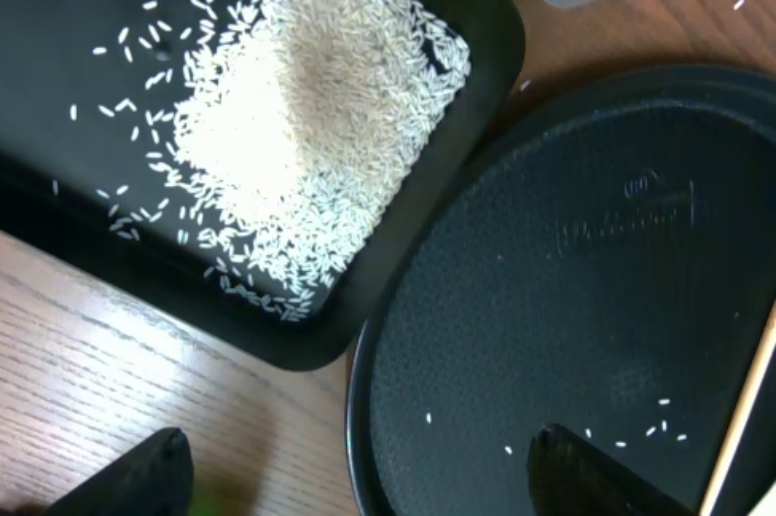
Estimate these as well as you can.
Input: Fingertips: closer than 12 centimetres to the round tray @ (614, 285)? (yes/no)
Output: No.
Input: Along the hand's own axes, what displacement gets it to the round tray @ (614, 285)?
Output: Right 14.6 centimetres, down 6.7 centimetres, forward 19.3 centimetres.
